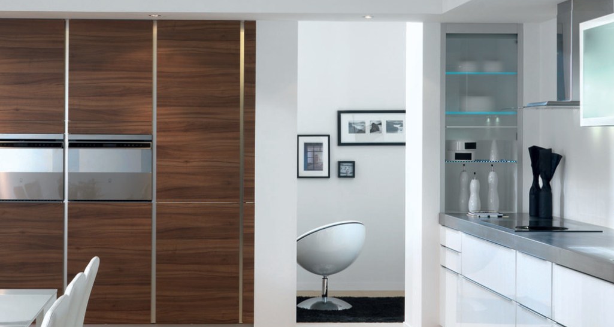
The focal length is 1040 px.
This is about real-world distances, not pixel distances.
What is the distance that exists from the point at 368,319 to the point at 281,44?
2444 millimetres

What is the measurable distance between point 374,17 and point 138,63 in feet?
5.22

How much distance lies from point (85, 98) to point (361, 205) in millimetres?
3603

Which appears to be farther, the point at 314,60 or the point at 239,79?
the point at 314,60

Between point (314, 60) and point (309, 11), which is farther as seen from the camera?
point (314, 60)

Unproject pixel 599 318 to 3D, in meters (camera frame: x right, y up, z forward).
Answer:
(1.17, -0.63, 4.24)

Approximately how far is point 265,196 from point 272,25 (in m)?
1.15

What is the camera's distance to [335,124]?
988cm

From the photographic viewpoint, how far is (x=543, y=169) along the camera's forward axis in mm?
6579

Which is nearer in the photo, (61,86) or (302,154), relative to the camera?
(61,86)

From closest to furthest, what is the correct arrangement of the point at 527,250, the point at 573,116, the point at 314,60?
the point at 527,250
the point at 573,116
the point at 314,60

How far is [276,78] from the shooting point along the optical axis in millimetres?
7186

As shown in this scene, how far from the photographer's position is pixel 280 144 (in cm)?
719

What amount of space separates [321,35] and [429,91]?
285 cm

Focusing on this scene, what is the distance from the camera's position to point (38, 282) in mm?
6922

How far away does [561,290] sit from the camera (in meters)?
4.72

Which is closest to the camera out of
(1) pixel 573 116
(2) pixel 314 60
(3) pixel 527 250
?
(3) pixel 527 250

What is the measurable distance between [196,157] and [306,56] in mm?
3013

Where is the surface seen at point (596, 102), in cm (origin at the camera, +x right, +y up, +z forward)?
(138, 29, 518)

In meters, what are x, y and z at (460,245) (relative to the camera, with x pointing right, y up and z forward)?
(0.95, -0.51, 6.50)

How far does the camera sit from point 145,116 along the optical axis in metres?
7.03

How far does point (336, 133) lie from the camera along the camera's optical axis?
9880 mm

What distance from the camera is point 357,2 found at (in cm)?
659
